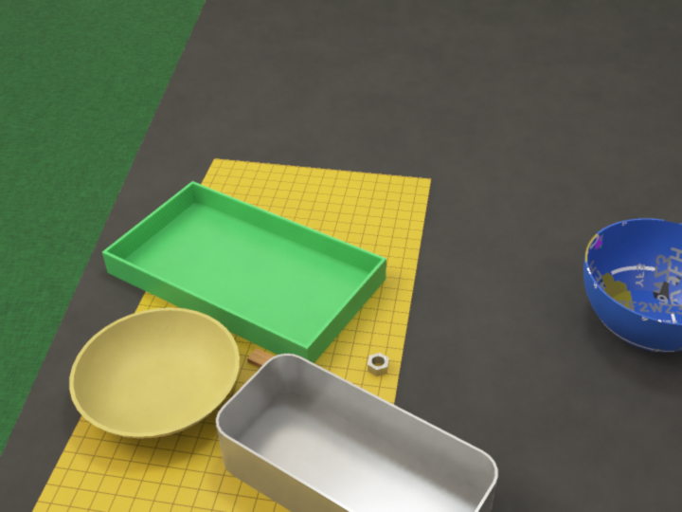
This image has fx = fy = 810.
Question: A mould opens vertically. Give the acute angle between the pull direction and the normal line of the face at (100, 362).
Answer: 45 deg

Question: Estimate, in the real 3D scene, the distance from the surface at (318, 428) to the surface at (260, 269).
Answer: 18.6 cm

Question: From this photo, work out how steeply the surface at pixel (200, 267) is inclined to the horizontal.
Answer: 0 deg

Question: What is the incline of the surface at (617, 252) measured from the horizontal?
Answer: 67 deg

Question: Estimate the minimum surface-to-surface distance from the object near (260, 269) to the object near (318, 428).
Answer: 2.5 cm

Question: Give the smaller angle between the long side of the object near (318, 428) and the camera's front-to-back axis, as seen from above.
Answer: 55 deg

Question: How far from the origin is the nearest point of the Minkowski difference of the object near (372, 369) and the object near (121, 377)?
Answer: 10.2 cm

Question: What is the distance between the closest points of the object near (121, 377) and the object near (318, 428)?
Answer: 1.3 cm

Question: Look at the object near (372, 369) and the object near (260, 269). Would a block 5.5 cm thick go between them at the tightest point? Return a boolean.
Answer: False

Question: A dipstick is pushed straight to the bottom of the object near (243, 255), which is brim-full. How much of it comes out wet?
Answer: 2.3 cm

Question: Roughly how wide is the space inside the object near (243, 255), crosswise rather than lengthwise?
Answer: 12.0 cm

